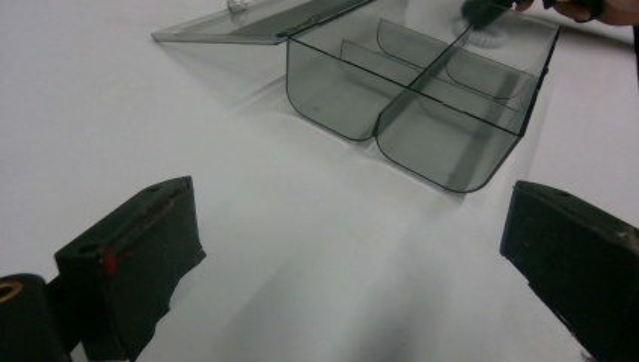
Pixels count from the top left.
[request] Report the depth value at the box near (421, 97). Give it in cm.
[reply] 14.6 cm.
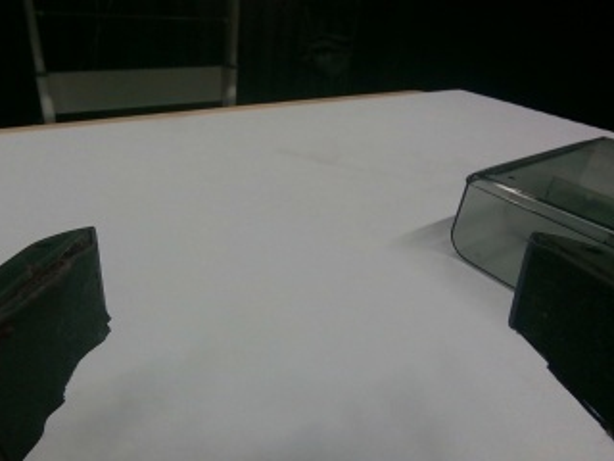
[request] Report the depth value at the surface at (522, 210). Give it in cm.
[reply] 21.6 cm.
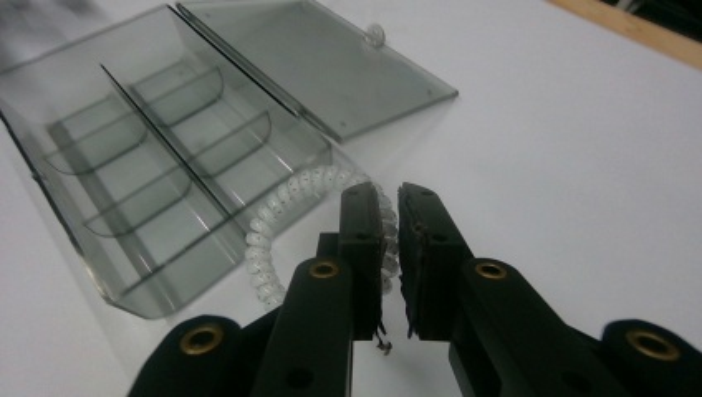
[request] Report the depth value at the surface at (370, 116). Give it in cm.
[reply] 26.1 cm.
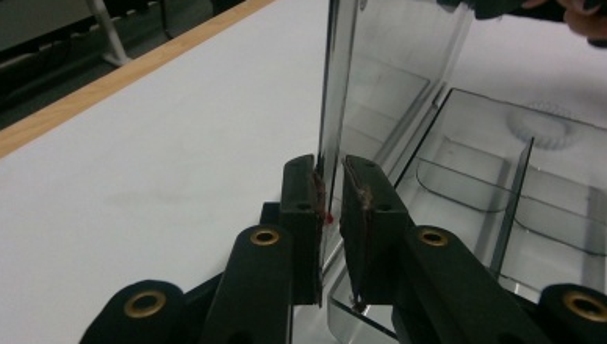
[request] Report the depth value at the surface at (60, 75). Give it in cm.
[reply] 158.4 cm.
